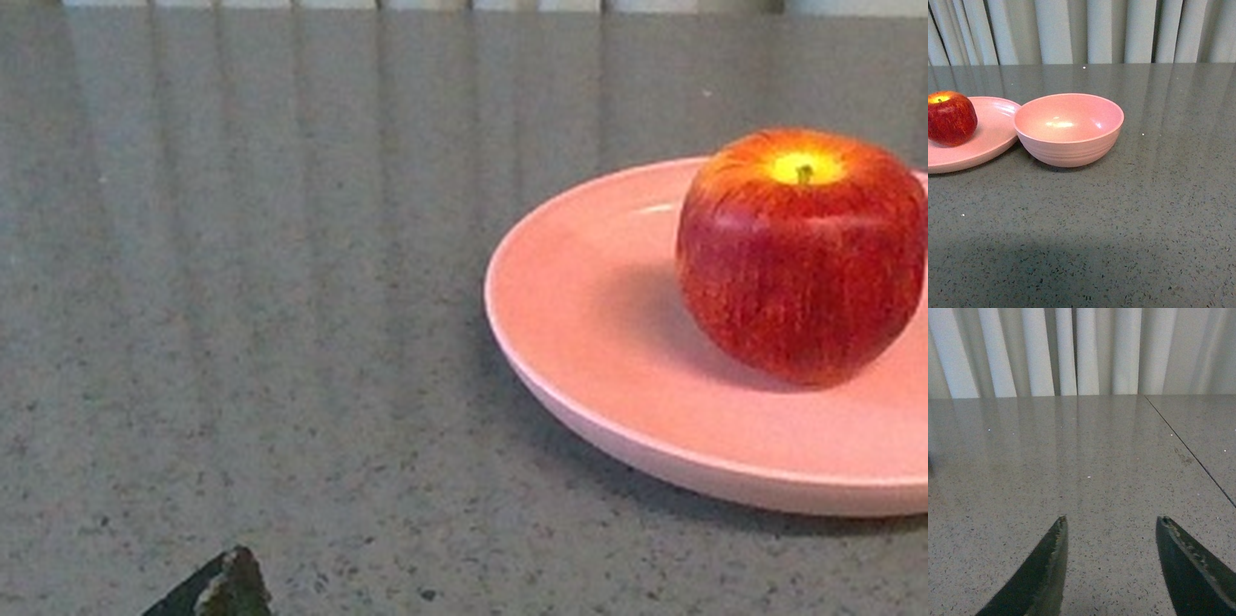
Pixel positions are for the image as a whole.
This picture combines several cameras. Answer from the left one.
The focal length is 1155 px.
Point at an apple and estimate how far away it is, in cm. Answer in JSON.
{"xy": [801, 258], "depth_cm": 30.0}
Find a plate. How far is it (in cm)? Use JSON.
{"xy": [574, 346], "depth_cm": 34.9}
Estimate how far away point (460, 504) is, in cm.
29.3
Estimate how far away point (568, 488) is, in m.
0.300
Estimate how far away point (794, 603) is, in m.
0.264
